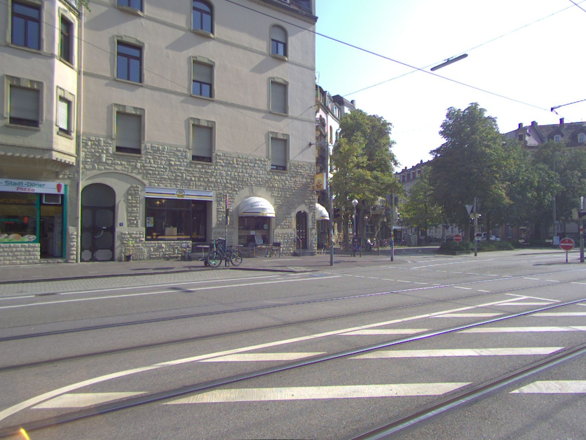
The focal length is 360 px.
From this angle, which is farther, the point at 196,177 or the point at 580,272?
the point at 196,177

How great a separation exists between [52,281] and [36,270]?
6.57 feet

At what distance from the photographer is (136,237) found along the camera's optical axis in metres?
17.6

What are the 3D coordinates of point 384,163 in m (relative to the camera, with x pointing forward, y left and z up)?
(37.85, -9.48, 5.61)

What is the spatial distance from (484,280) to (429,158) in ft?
106

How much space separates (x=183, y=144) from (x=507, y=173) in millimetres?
31762

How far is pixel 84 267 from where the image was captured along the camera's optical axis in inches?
544

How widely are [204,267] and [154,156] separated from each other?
264 inches

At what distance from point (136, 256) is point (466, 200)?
1123 inches

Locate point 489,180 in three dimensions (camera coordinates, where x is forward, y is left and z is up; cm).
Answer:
(3297, -1750, 340)

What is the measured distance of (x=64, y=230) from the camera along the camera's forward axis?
51.8ft

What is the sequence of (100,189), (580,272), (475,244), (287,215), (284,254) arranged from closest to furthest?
(580,272) → (100,189) → (284,254) → (287,215) → (475,244)

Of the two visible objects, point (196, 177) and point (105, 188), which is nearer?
point (105, 188)

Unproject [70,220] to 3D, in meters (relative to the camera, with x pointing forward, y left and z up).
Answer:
(15.96, 10.10, -0.03)

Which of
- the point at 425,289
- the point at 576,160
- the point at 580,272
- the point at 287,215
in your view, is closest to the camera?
the point at 425,289

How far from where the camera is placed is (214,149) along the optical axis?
2011 cm

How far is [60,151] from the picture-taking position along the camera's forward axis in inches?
605

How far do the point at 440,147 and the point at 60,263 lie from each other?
110ft

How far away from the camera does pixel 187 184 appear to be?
19.2 metres

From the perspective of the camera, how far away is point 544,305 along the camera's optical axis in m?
7.27

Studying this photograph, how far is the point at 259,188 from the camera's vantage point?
21.7 metres

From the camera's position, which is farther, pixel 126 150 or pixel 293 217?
pixel 293 217

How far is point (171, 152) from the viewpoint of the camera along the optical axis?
18.7m
